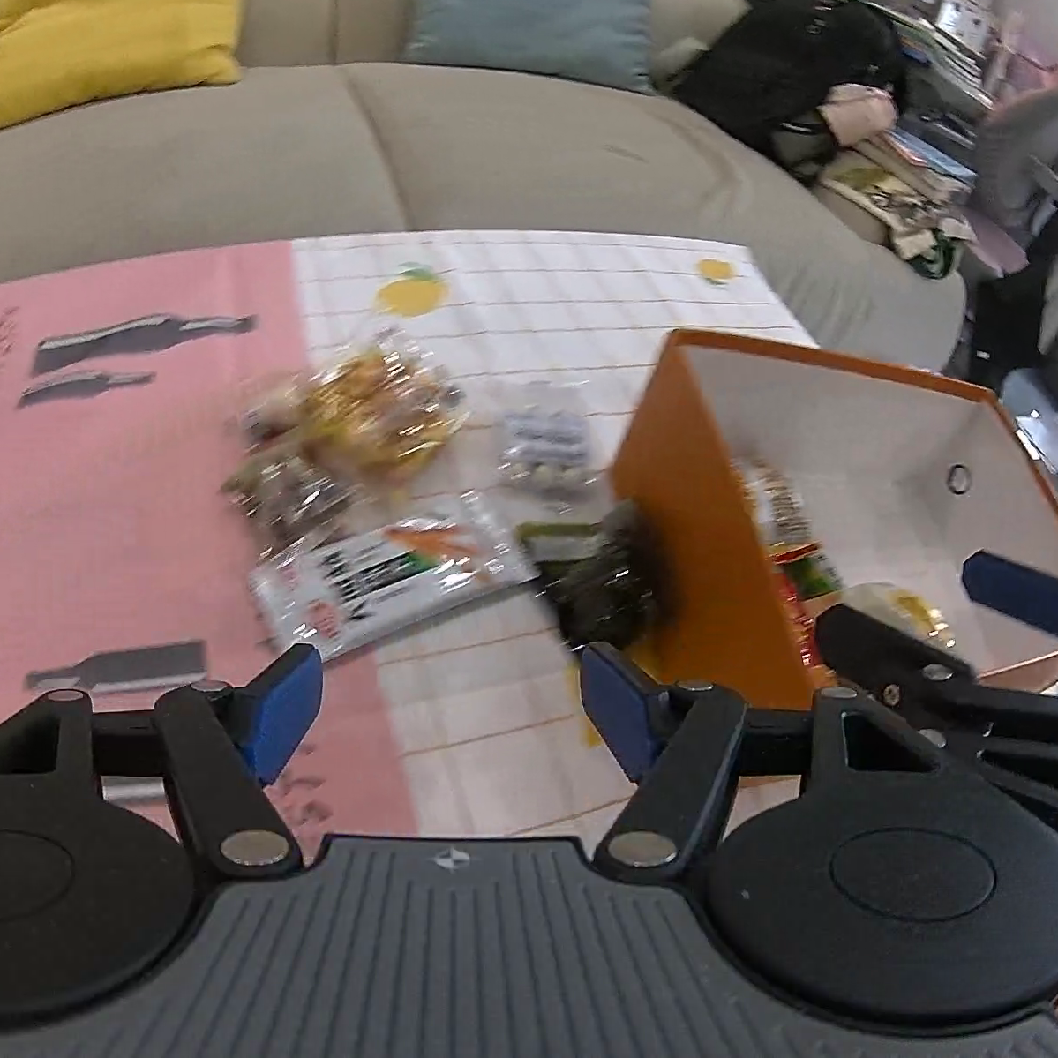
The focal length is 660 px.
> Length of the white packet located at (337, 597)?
139 mm
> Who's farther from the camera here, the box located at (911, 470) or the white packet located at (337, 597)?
the box
